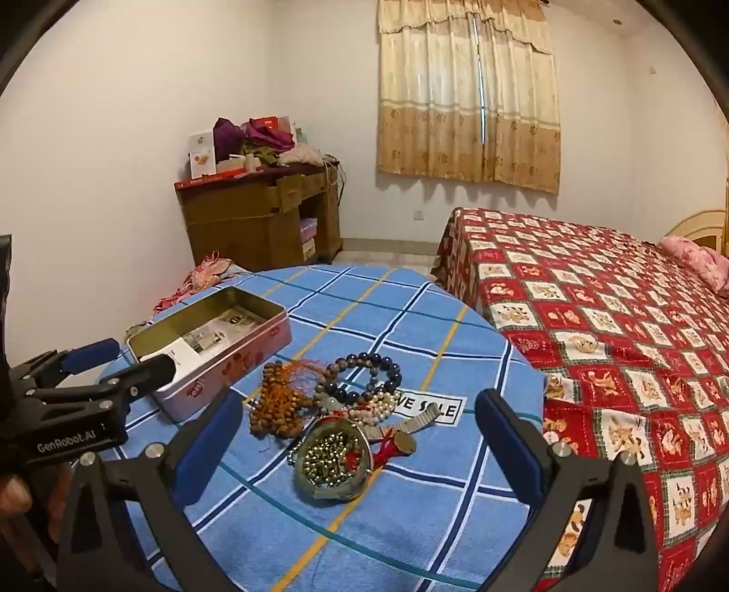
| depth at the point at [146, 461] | 2.1 inches |
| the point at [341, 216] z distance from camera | 92.6 inches |
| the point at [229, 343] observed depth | 14.5 inches |
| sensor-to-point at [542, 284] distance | 19.4 inches |
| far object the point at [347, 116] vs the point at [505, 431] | the point at [347, 116] |
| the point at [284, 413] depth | 9.4 inches |
